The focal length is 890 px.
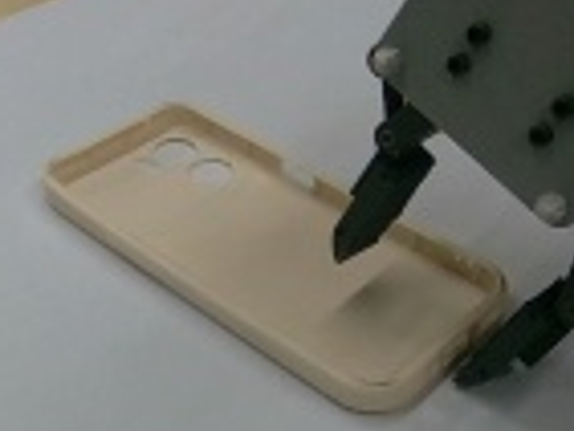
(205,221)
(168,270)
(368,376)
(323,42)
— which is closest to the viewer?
(368,376)

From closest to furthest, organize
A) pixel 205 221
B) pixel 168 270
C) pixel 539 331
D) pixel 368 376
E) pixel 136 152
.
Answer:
pixel 539 331 → pixel 368 376 → pixel 168 270 → pixel 205 221 → pixel 136 152

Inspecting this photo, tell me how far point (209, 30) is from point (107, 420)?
0.264m

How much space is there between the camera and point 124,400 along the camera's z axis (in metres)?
0.265

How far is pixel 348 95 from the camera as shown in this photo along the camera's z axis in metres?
0.425

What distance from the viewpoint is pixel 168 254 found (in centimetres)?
32.1

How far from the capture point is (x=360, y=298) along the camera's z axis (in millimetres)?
311

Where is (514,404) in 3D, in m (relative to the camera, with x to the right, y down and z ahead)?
(0.070, 0.059, 0.278)

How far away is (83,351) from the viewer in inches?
11.02

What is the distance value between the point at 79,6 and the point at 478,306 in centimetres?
29.5

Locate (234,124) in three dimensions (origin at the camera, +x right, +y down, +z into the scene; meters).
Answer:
(-0.023, -0.038, 0.382)

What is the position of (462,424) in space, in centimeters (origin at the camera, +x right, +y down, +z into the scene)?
(5.2, 6.4, 26.9)

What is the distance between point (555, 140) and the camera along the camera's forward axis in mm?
194

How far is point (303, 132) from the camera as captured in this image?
1.301 ft

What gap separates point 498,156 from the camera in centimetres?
20.6

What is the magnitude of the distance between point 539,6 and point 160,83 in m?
0.261

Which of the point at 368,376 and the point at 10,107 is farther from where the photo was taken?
the point at 10,107

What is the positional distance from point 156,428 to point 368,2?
315 mm

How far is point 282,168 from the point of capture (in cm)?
36.4

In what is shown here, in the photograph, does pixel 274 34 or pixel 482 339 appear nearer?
pixel 482 339

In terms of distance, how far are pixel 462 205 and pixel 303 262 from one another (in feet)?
0.241

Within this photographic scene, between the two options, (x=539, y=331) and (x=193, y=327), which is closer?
(x=539, y=331)

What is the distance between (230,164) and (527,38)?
195 millimetres
